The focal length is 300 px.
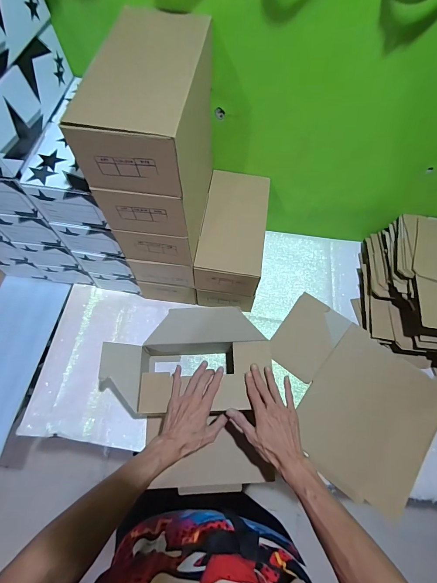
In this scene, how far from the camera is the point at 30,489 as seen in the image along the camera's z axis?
131.3 centimetres

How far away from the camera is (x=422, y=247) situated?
0.694 meters

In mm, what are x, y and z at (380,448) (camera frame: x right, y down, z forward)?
(346, 336, 642)

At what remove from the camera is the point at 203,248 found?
61.2 centimetres

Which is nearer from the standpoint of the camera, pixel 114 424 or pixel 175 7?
pixel 175 7

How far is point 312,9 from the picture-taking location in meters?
0.433

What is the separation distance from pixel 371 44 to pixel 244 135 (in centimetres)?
24.8

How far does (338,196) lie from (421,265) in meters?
0.247

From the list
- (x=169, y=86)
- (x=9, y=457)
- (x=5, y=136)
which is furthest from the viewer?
(x=9, y=457)

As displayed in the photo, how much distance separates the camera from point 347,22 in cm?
43.9

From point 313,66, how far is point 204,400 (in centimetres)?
61.4

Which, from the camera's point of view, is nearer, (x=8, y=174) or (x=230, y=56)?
(x=8, y=174)

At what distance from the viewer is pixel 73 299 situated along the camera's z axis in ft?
2.563

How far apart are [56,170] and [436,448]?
924mm

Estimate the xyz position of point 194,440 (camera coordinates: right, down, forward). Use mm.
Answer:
(-42, 264, 532)

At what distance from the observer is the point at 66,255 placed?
0.651 meters

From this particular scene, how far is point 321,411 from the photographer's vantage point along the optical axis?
0.686 m

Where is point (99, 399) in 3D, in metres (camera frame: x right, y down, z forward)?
(-0.274, 0.247, 0.685)

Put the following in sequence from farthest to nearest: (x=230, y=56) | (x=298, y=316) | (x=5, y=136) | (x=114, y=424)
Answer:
(x=298, y=316) → (x=114, y=424) → (x=230, y=56) → (x=5, y=136)

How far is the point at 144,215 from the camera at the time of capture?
478 mm

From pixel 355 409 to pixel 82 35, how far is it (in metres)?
0.898

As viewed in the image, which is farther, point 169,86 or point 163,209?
point 163,209

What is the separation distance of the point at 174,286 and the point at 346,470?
1.793 ft
